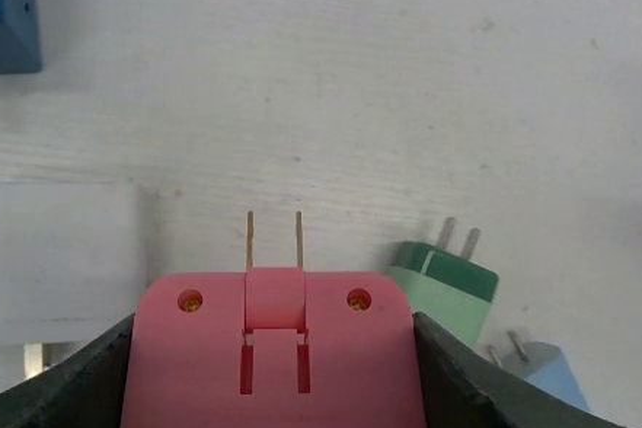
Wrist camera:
<question>If the image were rotated 90 degrees clockwise, would the white block near x=64, y=245 be above or below the pink plug?</question>
<answer>Above</answer>
<question>From the wrist camera's view, which side of the white block near x=64, y=245 faces toward the gripper: right or left?</question>
<answer>Right</answer>
<question>With y pointing up, when moving the mouse from the pink plug to the white block near x=64, y=245, is the vertical offset negative or positive?</question>
<answer>Positive</answer>
